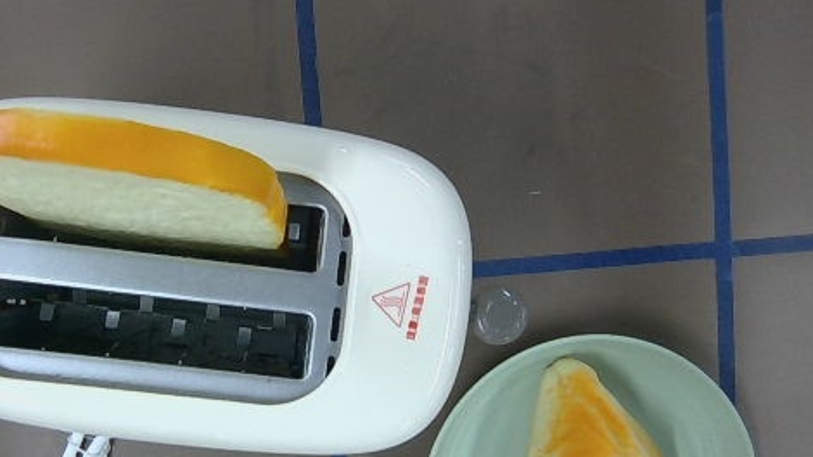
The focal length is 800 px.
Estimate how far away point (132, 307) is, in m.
0.332
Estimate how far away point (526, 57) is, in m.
0.469
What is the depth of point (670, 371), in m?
0.470
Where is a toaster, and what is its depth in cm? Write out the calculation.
Position in the image: (320, 345)
Opposite edges: (165, 441), (203, 111)
Apparent size = sqrt((203 - 165)^2 + (441 - 111)^2) = 332 px
Real size: about 12.9 cm
Depth = focal length * real size / apparent size = 800 * 12.9 / 332 = 31.1 cm
